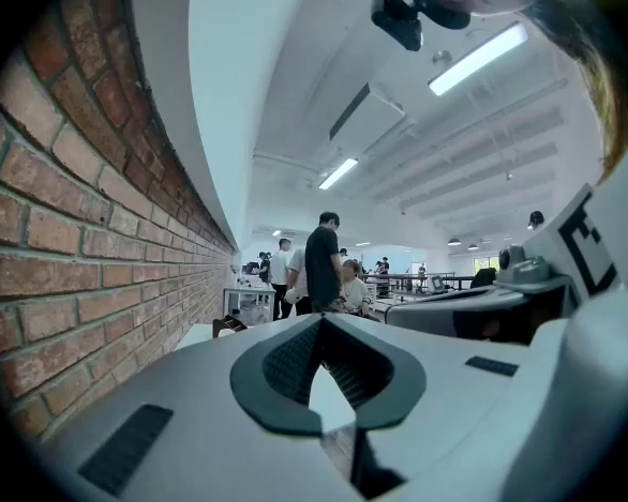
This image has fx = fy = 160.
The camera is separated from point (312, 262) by 147 centimeters.
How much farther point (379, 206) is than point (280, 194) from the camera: 92 centimeters.
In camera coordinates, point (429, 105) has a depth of 149 centimeters.
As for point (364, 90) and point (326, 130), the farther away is point (326, 130).
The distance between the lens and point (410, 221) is 486 centimeters.
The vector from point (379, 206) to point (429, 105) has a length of 312 centimeters.
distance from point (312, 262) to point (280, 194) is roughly 266 centimeters
